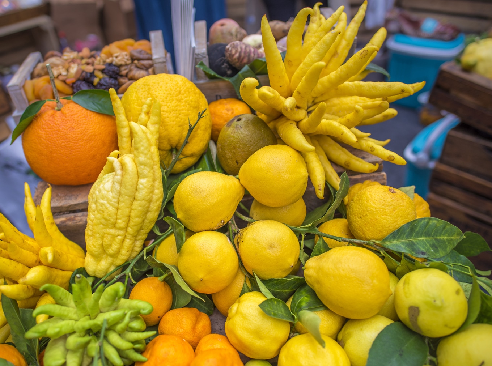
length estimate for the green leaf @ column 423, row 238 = 9.4 centimetres
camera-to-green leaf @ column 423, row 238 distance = 43.5 centimetres
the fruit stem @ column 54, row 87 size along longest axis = 6.3 centimetres
